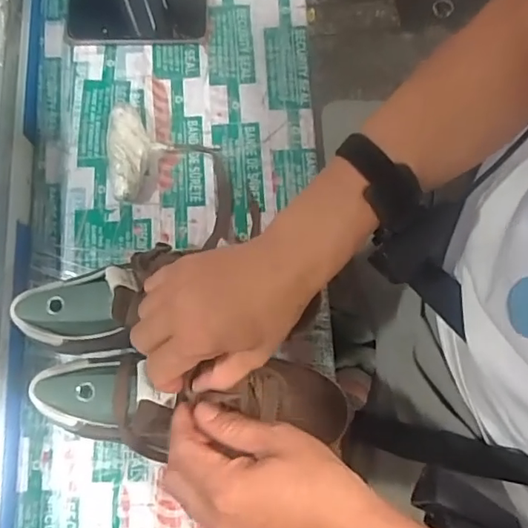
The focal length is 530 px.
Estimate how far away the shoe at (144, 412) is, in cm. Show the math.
Edge pixels: (31, 400), (351, 412)
Actual span across the line of sight ≈ 27.7 cm
Span in pixels = √((351 - 31)² + (412 - 400)²) = 320 px
Distance from the camera = focal length · actual span / span in pixels = 530 · 27.7 / 320 = 45.9 cm
